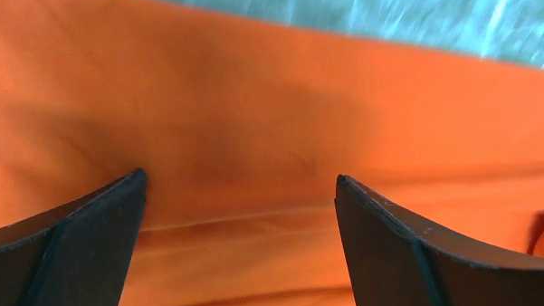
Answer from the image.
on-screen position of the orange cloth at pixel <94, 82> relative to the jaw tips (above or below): above
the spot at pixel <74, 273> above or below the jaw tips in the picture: below
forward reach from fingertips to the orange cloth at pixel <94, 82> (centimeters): 1.9
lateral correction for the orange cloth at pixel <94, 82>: left
